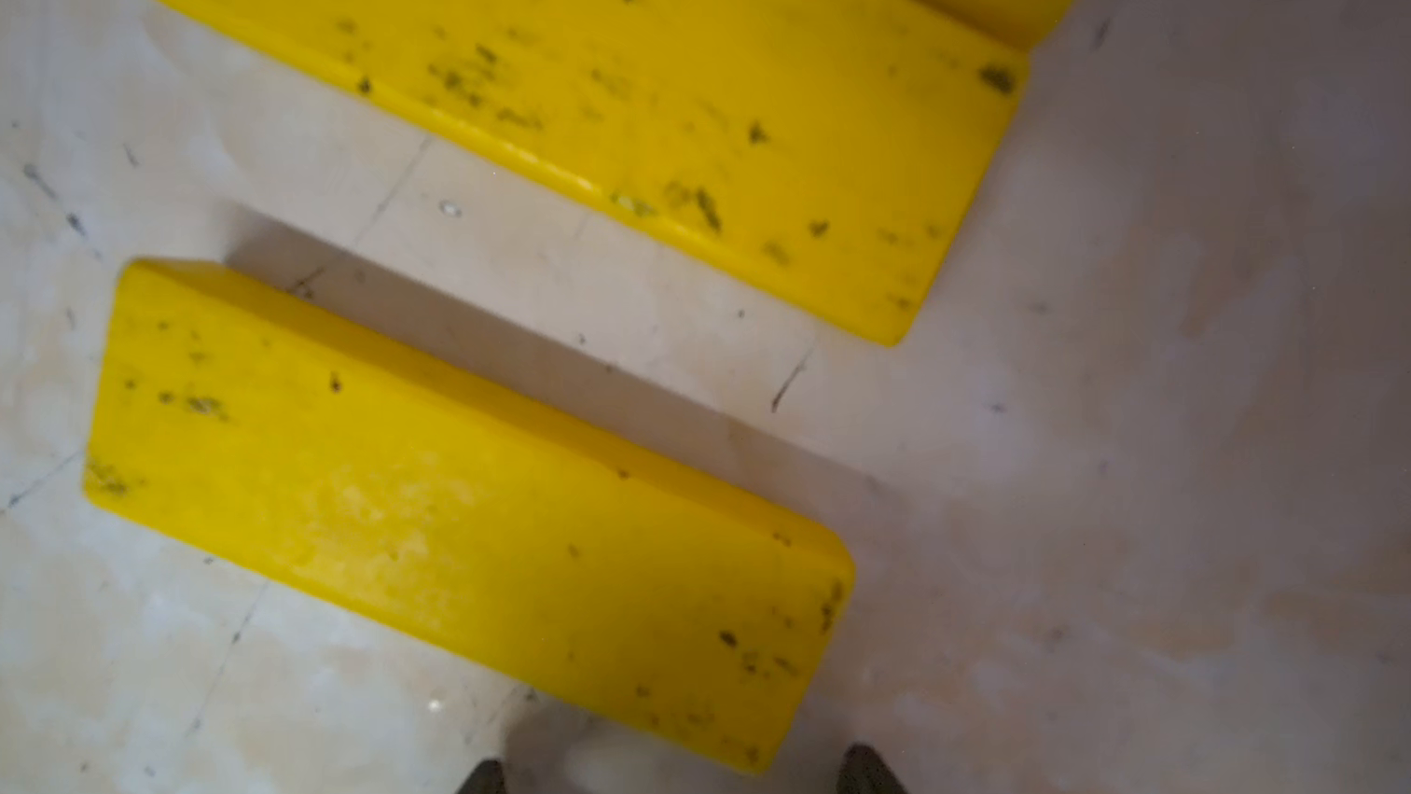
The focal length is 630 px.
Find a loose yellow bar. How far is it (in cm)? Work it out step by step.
Position in the image: (464, 519)
Endpoints: (103, 363), (819, 662)
Span in the image = sqrt((819 - 103)^2 + (662 - 363)^2) = 776 px
Real span: about 9.3 cm
Distance = focal length * real span / span in the image = 630 * 9.3 / 776 = 7.6 cm
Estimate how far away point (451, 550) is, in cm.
7.9
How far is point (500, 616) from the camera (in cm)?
8.1
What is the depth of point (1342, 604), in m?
0.090
